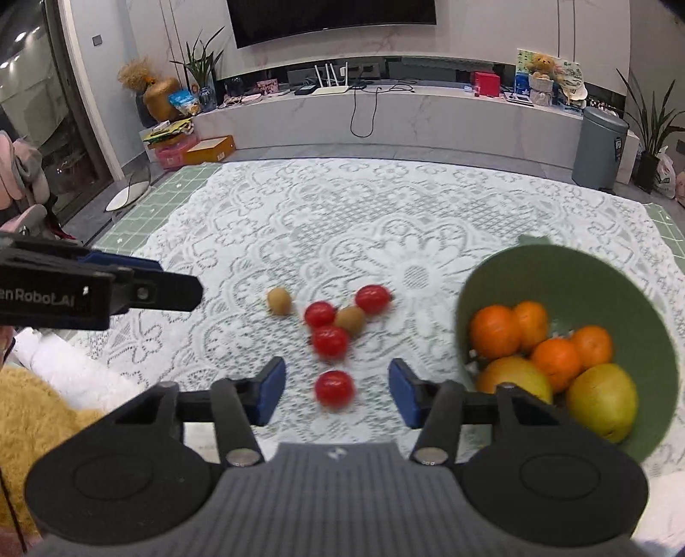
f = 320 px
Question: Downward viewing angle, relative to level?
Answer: 43 deg

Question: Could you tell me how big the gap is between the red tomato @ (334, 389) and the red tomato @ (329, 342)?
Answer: 2cm

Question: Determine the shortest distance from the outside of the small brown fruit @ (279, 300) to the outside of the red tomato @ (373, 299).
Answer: 7cm

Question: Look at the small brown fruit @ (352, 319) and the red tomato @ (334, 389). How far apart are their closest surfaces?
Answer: 5cm

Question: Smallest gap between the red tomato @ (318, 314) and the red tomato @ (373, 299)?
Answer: 2cm

